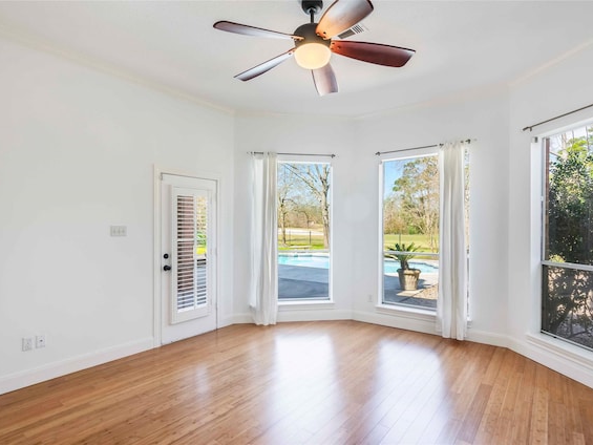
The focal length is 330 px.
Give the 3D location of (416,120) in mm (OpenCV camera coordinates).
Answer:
(1628, -1393, 4525)

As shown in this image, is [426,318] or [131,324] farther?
[426,318]

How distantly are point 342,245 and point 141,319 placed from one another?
2.84 m

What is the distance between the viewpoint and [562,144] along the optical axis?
3.38 metres

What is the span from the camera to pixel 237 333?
439 cm

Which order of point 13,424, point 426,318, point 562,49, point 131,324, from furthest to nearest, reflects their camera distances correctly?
point 426,318 → point 131,324 → point 562,49 → point 13,424

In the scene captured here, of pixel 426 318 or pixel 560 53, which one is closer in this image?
pixel 560 53

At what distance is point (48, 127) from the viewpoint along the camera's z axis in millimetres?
3054

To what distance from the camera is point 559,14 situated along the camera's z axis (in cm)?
253

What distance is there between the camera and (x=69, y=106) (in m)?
3.20

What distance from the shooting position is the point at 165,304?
4.00 meters

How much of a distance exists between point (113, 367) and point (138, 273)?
97 cm

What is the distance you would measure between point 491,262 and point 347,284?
193 centimetres

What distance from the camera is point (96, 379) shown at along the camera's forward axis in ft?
10.1

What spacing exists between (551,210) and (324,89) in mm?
2710

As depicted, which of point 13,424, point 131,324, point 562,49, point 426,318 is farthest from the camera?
point 426,318

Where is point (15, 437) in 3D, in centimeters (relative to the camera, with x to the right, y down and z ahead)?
(-189, 144, 224)

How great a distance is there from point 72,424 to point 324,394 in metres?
1.88

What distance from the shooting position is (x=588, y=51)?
2.98 metres

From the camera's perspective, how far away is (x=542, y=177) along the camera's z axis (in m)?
3.60

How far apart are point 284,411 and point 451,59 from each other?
3481 millimetres

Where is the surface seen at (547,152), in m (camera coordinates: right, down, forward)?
(2.67, -0.74, 3.54)

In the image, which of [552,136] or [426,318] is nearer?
[552,136]
